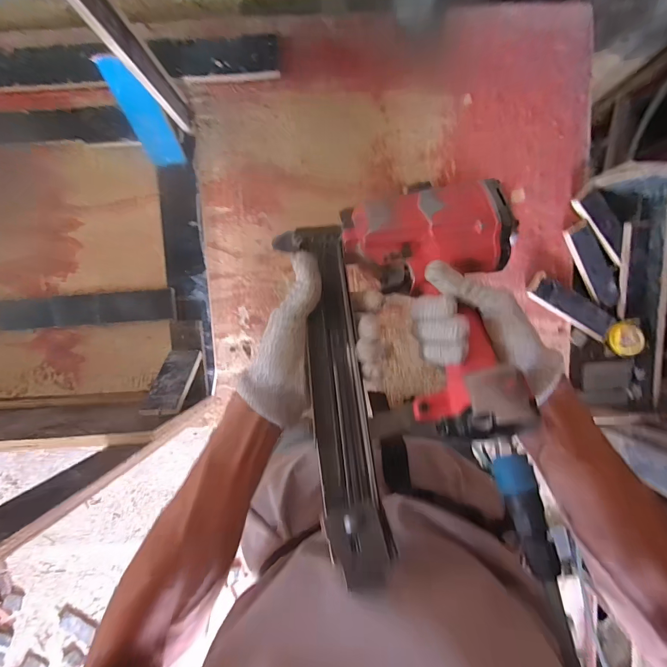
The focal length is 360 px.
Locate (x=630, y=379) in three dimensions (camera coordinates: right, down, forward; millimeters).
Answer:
(635, 98, 764)

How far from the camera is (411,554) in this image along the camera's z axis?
10.38 inches

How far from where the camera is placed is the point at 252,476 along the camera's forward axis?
1.059 feet

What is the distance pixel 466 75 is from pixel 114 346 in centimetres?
87.8

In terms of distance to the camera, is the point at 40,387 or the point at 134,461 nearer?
the point at 134,461

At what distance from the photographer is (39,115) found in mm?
681

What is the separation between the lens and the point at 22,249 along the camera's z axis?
2.408 ft

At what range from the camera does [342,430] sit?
279 mm

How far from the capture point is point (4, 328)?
738 millimetres

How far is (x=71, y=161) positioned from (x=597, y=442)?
3.089 ft

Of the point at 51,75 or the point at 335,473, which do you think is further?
the point at 51,75

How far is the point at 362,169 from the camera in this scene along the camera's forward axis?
69.5cm

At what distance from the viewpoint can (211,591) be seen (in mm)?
308

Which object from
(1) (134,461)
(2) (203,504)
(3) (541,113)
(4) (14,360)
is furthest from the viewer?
(4) (14,360)

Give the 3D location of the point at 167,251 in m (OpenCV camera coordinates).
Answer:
(-0.332, -0.164, 0.716)

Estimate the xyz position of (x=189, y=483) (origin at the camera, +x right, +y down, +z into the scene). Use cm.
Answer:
(-12.5, 13.0, 31.1)

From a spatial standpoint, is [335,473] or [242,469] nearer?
[335,473]

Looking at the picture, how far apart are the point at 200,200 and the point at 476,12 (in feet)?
2.049

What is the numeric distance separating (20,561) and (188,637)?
1868mm

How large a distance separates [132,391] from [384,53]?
834mm

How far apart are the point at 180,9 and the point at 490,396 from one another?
0.897m

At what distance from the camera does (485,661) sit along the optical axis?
0.600 feet

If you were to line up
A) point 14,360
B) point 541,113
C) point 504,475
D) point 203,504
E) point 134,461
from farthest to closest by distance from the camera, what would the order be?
point 14,360, point 541,113, point 134,461, point 203,504, point 504,475
